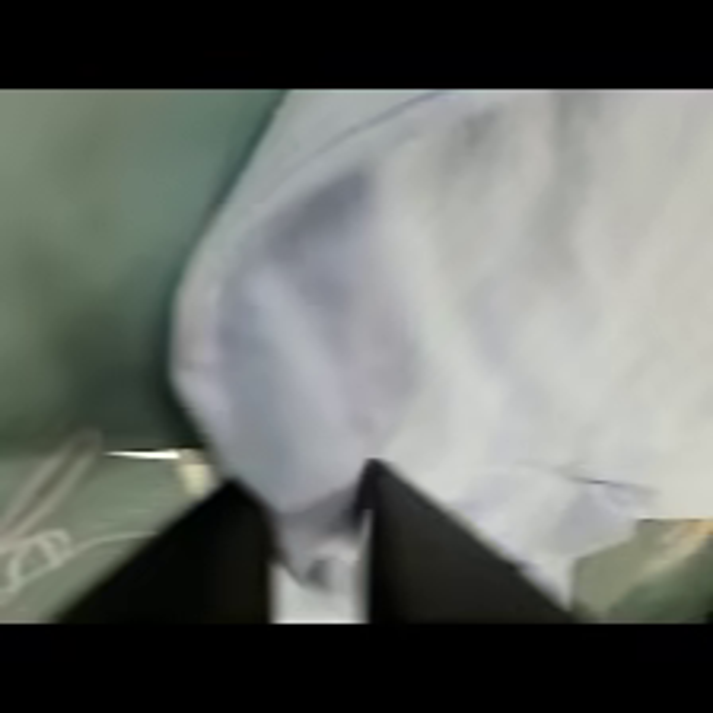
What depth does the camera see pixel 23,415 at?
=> 5.3 in
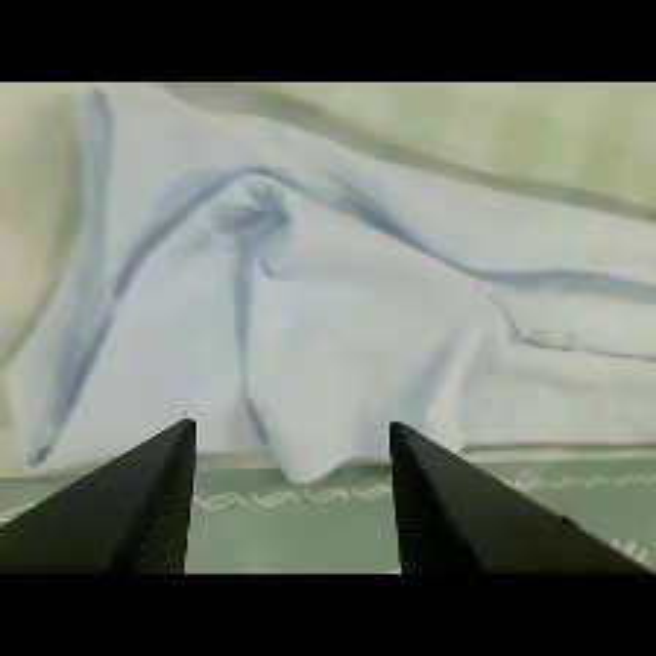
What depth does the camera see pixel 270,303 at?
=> 14.7 in
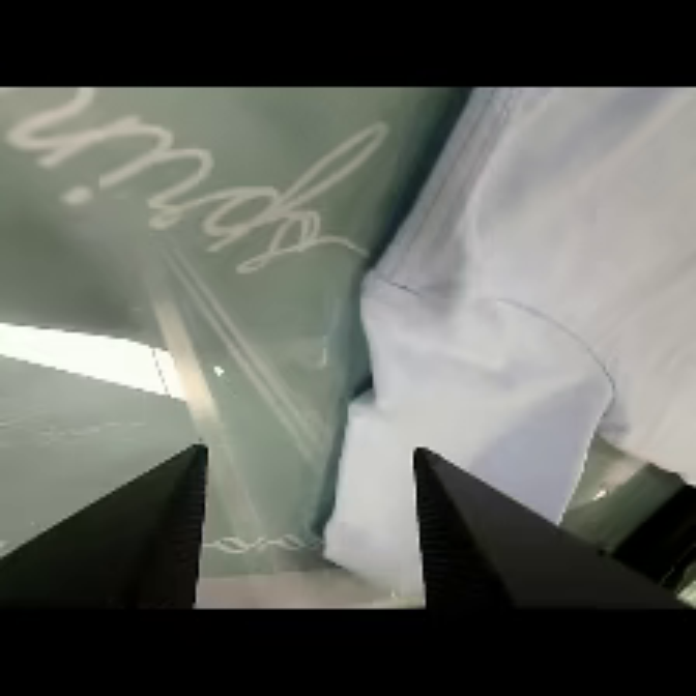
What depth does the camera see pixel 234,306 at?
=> 7.1 in
